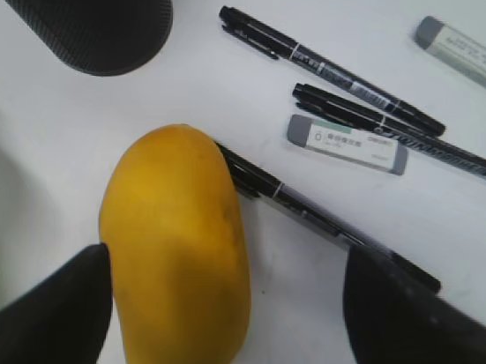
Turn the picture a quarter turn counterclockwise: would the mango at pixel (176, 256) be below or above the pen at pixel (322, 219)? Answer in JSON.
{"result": "below"}
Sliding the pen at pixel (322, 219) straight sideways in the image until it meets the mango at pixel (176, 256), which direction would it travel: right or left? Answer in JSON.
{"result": "left"}
